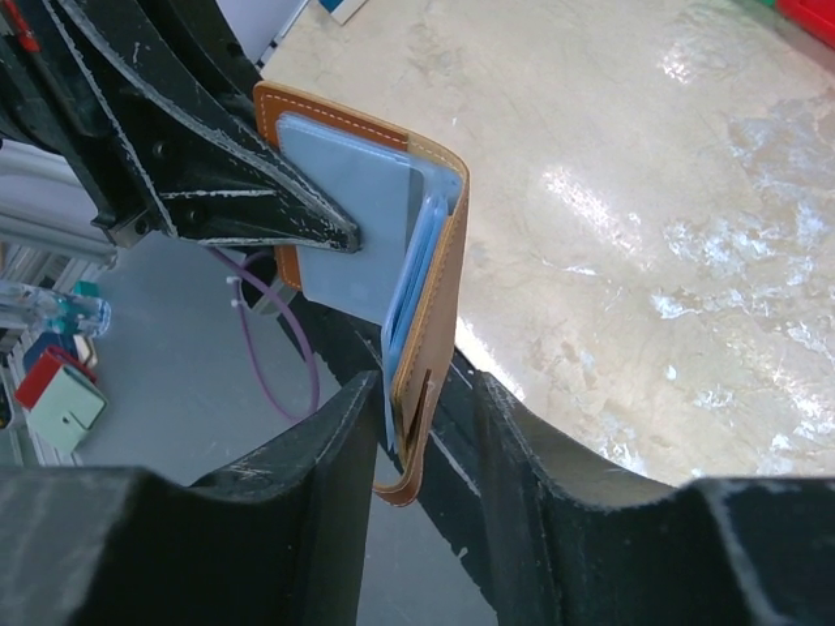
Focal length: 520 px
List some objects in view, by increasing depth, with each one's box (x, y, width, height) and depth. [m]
clear plastic bottle: [0, 280, 111, 58]; 0.615 m
red plastic object: [14, 346, 83, 64]; 0.676 m

